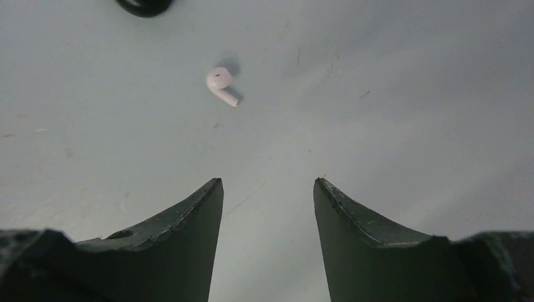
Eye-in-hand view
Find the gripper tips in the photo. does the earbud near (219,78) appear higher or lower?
Higher
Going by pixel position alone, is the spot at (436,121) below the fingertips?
No
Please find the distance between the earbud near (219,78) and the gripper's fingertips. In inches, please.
Approx. 3.6 inches
